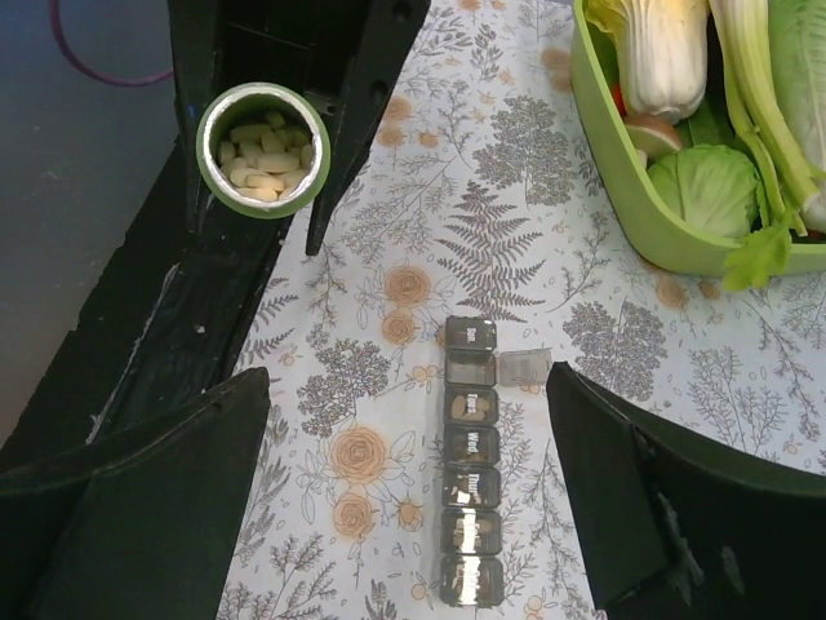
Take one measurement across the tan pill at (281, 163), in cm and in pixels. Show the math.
Real size ~ 1.6 cm
Edges: (256, 163), (298, 163)
Size in pixels = 298 - 256 = 42 px
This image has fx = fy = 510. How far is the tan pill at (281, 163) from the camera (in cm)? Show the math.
Distance = focal length * real size / size in pixels = 510 * 1.6 / 42 = 19.4 cm
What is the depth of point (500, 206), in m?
0.48
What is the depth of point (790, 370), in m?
0.43
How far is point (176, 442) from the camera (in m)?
0.09
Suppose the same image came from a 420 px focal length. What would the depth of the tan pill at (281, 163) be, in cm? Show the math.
Distance = focal length * real size / size in pixels = 420 * 1.6 / 42 = 16.0 cm
